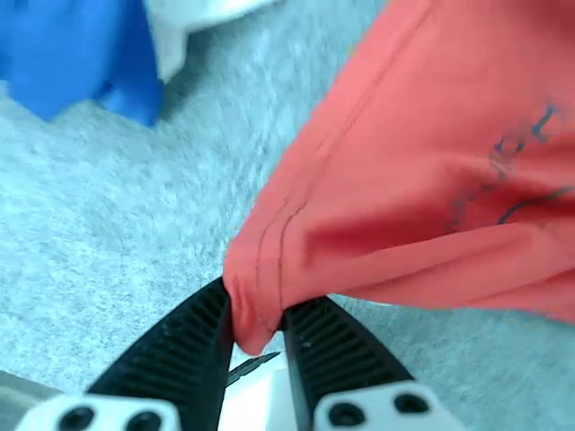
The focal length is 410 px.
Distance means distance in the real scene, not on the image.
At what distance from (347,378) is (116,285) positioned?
0.189 m

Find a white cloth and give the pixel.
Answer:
[202,13]

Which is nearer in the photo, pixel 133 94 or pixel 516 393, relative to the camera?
pixel 133 94

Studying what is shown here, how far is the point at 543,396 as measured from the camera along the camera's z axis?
252 mm

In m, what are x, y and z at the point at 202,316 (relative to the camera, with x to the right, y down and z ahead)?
(-0.020, 0.028, 0.108)

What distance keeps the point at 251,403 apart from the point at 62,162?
0.172 m

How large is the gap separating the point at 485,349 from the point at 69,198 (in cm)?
25.4

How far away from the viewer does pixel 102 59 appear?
144 mm

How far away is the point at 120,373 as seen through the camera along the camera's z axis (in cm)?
8.5

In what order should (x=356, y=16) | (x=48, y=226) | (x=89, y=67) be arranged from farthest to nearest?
1. (x=48, y=226)
2. (x=356, y=16)
3. (x=89, y=67)

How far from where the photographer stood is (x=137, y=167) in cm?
21.8

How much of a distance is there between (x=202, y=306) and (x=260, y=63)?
13.3 centimetres

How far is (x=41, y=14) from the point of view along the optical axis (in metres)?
0.128

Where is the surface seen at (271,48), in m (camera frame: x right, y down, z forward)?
(-0.002, -0.078, 0.197)

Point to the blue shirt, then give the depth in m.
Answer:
(67, 49), 0.139 m

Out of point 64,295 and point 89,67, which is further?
point 64,295

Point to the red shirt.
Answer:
(422, 171)

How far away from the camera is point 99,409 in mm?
73

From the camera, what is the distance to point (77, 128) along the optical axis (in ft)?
0.696

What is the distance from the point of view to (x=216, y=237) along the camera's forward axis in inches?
9.00
